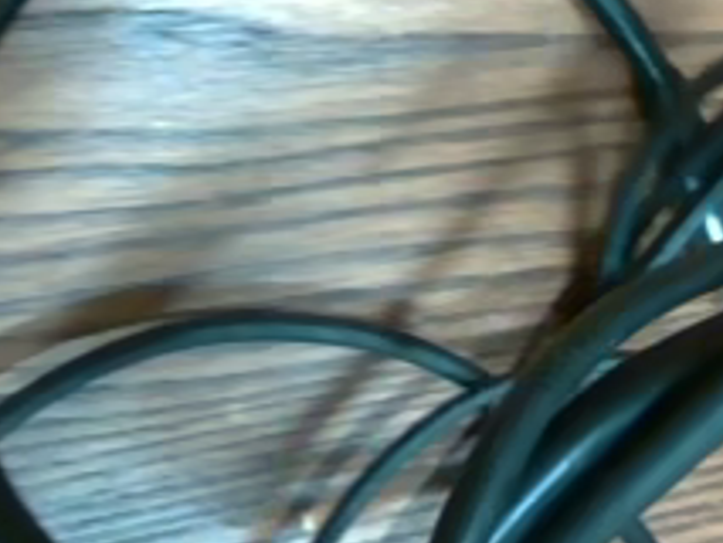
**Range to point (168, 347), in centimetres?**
15.6 centimetres

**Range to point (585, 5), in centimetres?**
16.3 centimetres

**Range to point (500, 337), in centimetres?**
17.3 centimetres

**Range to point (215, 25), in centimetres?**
14.8 centimetres

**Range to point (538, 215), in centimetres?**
17.0 centimetres

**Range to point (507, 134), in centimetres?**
16.5 centimetres

